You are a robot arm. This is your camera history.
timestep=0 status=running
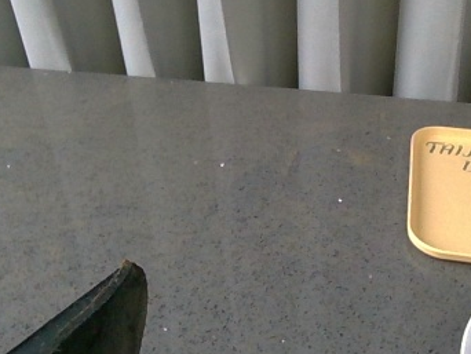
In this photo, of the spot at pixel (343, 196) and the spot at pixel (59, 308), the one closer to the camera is the spot at pixel (59, 308).
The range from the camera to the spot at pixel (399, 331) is 15.4 in.
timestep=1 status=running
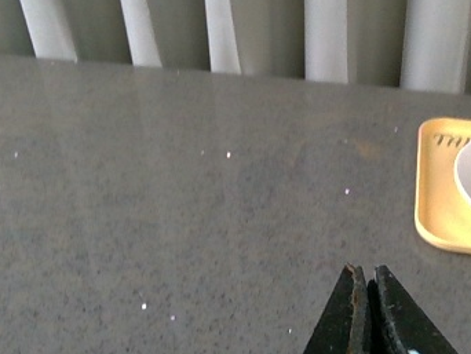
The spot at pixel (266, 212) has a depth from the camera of 20.0 in.
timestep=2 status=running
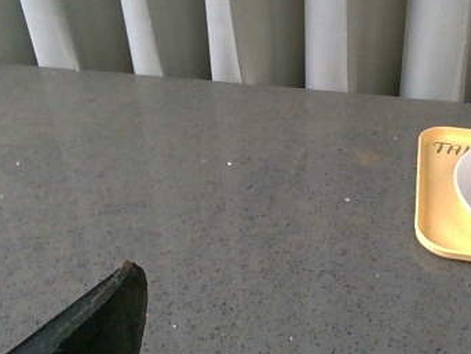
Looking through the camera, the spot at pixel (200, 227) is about 20.0 in away.
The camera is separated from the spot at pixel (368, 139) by 24.5 in.
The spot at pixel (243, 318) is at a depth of 16.2 in.
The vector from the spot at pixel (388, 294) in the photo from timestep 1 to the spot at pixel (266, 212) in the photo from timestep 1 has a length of 16.6 in.
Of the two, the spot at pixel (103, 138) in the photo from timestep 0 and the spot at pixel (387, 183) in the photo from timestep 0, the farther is the spot at pixel (103, 138) in the photo from timestep 0.
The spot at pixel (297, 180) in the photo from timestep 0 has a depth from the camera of 22.1 in.
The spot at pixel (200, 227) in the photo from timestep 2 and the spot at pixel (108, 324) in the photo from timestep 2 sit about 16.6 in from each other.
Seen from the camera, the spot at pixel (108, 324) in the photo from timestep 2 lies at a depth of 3.4 in.
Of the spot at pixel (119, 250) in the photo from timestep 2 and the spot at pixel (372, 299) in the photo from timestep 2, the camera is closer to the spot at pixel (372, 299) in the photo from timestep 2.
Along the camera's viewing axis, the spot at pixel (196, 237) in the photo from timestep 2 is 19.6 in out.
